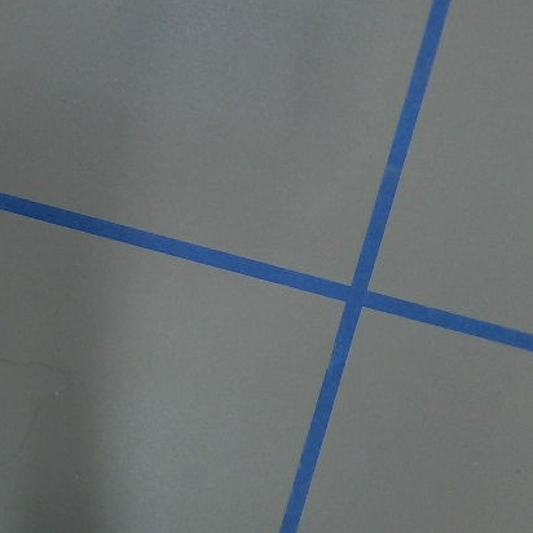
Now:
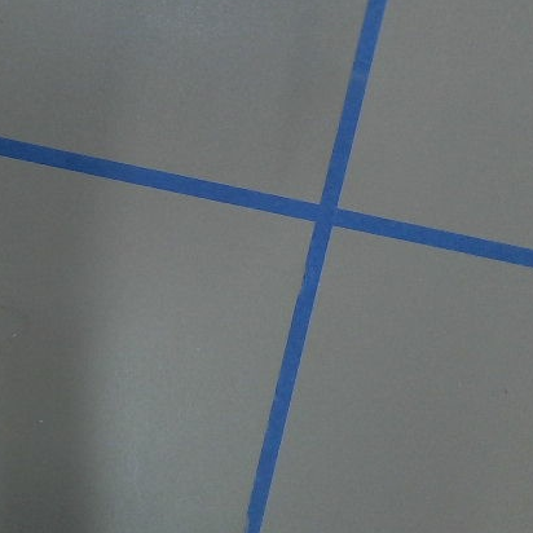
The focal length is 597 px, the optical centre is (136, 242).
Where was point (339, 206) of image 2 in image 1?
[370, 288]
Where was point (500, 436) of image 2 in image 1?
[512, 514]
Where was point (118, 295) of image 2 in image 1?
[156, 361]
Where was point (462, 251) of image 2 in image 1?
[483, 337]
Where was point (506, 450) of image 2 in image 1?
[517, 528]
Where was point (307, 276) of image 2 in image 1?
[335, 352]
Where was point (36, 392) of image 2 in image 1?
[73, 448]
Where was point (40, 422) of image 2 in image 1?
[75, 477]
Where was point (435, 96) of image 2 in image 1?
[463, 191]
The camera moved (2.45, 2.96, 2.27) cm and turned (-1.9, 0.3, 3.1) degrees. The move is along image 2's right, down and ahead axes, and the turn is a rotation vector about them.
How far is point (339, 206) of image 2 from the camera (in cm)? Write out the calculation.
Match in image 1: (370, 288)
Lens distortion: small
With the camera's turn undone = (370, 288) rotated by (1.9, -0.3, -3.1) degrees = (368, 255)
Disparity in y = 255 - 206 = 49 px
Pixels from centre = 255 - 242 = 13 px
Depth = (focal length * move down - pixels from centre * move ahead) / disparity = (597 * 2.96 - 13 * 2.27) / 49 = (1767.12 - 29.51) / 49 = 1737.61 / 49 = 35.5 cm
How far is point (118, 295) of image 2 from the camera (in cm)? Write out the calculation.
Match in image 1: (156, 361)
Lens distortion: small
With the camera's turn undone = (156, 361) rotated by (1.9, -0.3, -3.1) degrees = (159, 339)
Disparity in y = 339 - 295 = 44 px
Pixels from centre = 339 - 242 = 97 px
Depth = (focal length * move down - pixels from centre * move ahead) / disparity = (597 * 2.96 - 97 * 2.27) / 44 = (1767.12 - 220.19) / 44 = 1546.93 / 44 = 35.2 cm
